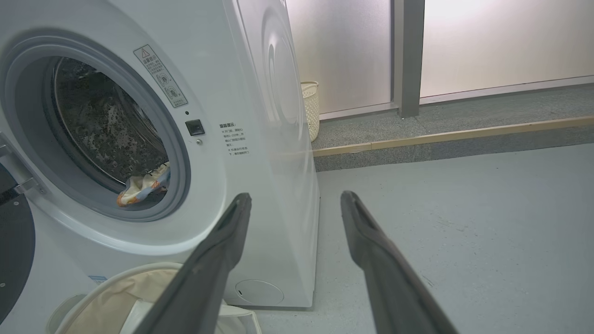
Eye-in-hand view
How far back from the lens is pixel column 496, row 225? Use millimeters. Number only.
646
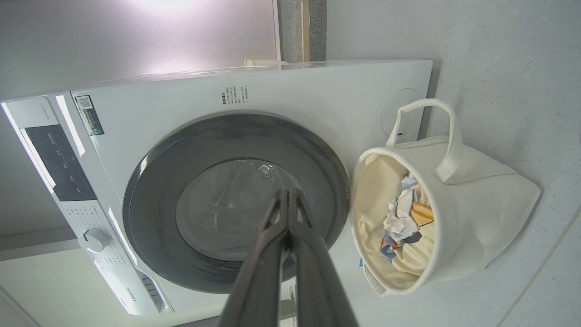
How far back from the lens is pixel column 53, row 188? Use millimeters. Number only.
406
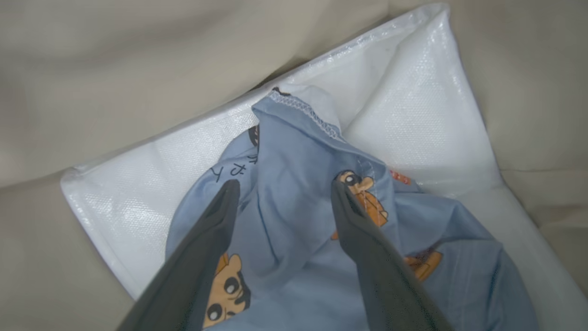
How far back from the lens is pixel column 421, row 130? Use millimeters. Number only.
141
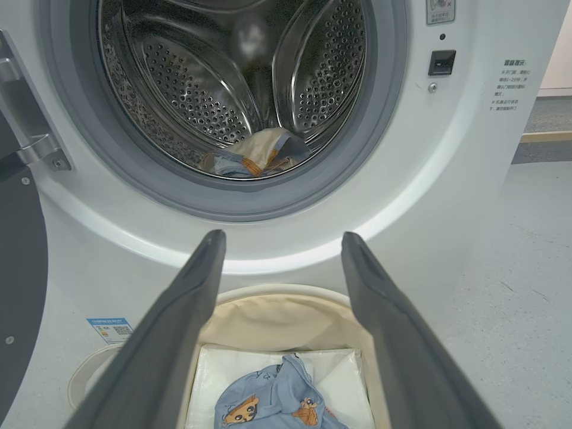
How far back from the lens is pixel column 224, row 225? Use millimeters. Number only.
392
